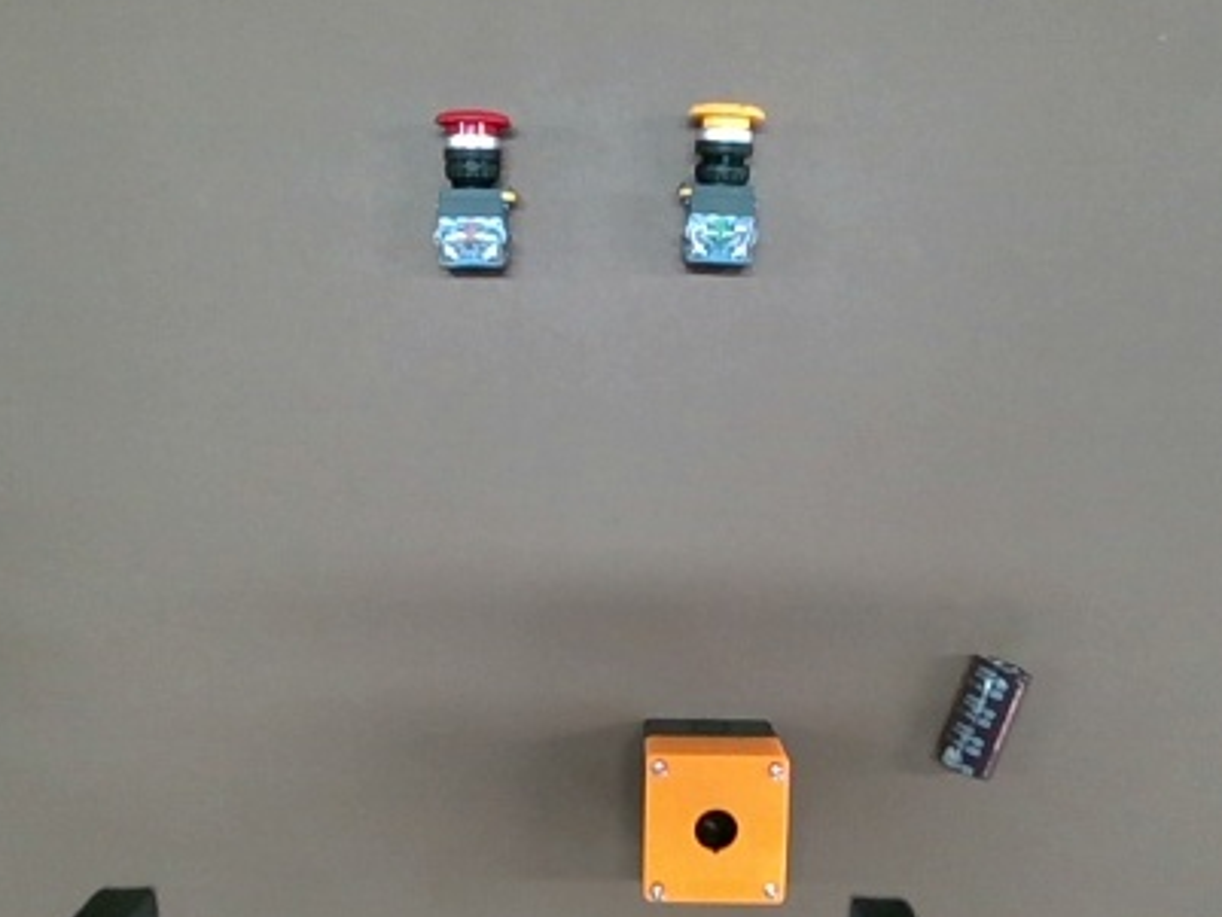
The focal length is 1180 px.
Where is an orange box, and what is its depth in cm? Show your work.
Position in the image: (717, 775)
Edge pixels: (717, 723), (717, 903)
Apparent size = 903 - 723 = 180 px
Actual size: about 9.1 cm
Depth = focal length * actual size / apparent size = 1180 * 9.1 / 180 = 59.7 cm
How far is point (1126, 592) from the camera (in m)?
0.64
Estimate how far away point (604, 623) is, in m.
0.65
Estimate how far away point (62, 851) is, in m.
0.67
